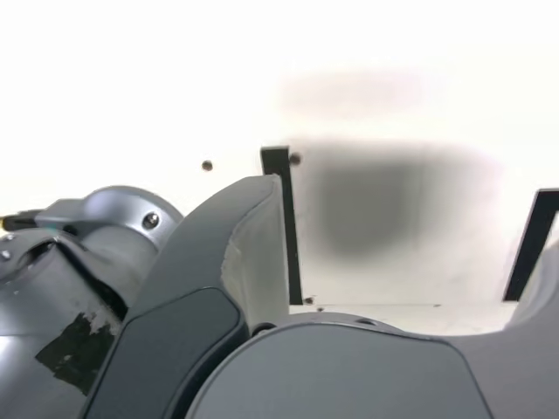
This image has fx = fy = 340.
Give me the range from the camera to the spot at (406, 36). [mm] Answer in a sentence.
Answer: The depth at the spot at (406, 36) is 196 millimetres.
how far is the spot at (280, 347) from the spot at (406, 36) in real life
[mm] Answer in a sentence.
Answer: The distance of the spot at (406, 36) from the spot at (280, 347) is about 200 millimetres.
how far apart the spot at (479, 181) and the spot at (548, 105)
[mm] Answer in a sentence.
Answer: The 3D distance between the spot at (479, 181) and the spot at (548, 105) comes to 59 millimetres.
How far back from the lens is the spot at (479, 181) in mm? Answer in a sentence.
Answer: The estimated depth of the spot at (479, 181) from the camera is 236 millimetres.
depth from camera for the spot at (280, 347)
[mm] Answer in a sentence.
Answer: The camera sees the spot at (280, 347) at a depth of 58 millimetres.
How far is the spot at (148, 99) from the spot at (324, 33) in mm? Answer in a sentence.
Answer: distance from the spot at (148, 99) to the spot at (324, 33) is roughly 121 millimetres
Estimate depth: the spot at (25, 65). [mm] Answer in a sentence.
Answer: The camera's distance to the spot at (25, 65) comes out to 223 millimetres.
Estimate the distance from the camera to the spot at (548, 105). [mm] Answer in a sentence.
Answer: The spot at (548, 105) appears at a camera distance of 208 millimetres.
